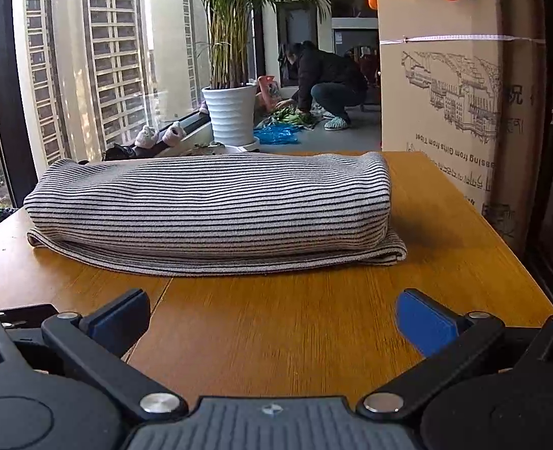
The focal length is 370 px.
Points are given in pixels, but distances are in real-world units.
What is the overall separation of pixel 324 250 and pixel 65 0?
282.9 cm

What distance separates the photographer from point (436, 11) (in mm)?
694

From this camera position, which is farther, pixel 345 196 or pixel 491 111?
pixel 491 111

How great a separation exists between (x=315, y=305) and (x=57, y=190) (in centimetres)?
22.8

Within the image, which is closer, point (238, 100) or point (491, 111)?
point (491, 111)

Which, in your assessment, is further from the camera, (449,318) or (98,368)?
(449,318)

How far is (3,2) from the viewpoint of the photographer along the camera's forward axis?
0.745 meters

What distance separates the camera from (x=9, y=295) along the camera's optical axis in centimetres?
24.8

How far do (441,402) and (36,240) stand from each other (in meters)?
0.364

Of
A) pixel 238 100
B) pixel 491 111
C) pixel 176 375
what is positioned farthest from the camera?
pixel 238 100

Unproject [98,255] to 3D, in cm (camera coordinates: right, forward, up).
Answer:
(-14.5, 28.7, -2.7)

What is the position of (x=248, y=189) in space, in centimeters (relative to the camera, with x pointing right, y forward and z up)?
(-2.0, 26.9, 2.5)

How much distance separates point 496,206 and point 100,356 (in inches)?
33.06

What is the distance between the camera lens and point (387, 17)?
906 millimetres

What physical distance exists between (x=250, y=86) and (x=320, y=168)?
6.435ft

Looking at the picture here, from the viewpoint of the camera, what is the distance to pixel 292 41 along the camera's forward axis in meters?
3.707

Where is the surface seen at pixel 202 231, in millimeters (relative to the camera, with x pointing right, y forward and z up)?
(-50, 258, -5)

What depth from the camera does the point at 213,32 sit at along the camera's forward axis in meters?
1.982

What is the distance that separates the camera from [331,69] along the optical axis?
2674 mm

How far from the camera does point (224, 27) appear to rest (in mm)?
1940

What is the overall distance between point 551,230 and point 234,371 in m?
1.360

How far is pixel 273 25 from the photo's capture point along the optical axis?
3.629 metres

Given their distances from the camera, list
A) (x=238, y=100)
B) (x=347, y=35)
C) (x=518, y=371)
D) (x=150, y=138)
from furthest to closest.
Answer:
(x=347, y=35) → (x=238, y=100) → (x=150, y=138) → (x=518, y=371)
